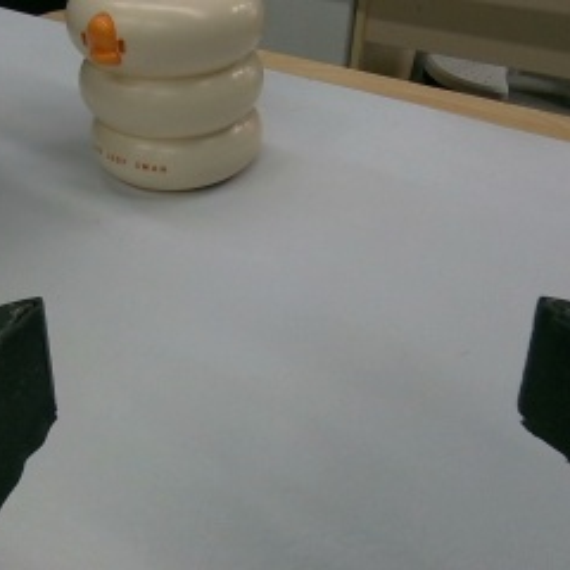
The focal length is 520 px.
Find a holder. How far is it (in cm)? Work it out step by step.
Pixel: (172, 115)
Endpoints: (81, 96), (257, 96)
Span in the image = 257 - 81 = 176 px
True span: about 9.4 cm
Distance = focal length * true span / span in the image = 520 * 9.4 / 176 = 27.8 cm
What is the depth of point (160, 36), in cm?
23.6
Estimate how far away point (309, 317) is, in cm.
22.7
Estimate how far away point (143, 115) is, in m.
0.26
